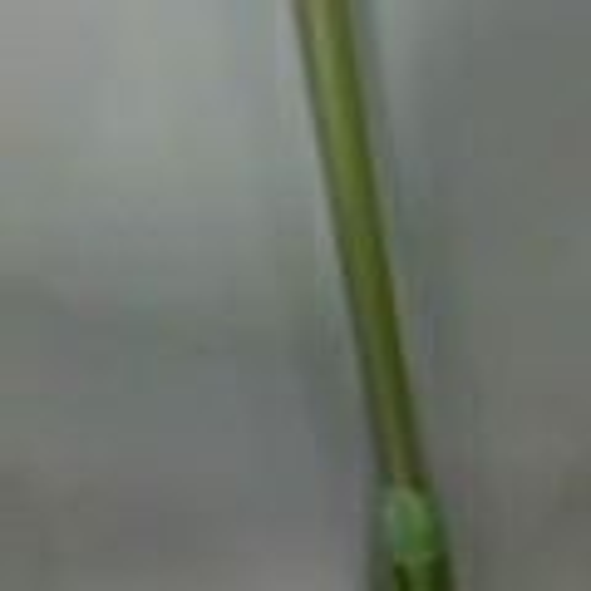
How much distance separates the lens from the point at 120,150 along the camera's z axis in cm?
7.9

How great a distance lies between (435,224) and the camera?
81 millimetres

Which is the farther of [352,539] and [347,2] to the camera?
[352,539]

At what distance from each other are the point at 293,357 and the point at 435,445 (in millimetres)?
20

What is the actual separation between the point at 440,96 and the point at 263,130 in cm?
1.9

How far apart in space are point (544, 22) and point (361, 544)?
64mm

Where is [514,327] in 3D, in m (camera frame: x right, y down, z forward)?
(0.022, 0.001, 0.085)

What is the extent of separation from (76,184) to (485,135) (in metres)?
0.044

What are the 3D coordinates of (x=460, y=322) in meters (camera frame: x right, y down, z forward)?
(0.016, 0.000, 0.085)

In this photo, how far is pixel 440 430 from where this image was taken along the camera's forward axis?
89mm

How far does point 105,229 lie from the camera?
0.269 ft

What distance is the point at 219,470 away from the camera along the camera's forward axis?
0.092 meters

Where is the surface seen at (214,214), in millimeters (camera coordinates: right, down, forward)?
(-11, -11, 81)

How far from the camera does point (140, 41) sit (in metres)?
0.076

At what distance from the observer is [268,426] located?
9.0cm

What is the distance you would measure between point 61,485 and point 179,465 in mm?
15

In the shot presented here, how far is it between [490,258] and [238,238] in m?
0.028

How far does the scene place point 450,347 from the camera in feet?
0.282

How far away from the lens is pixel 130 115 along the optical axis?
3.08 inches
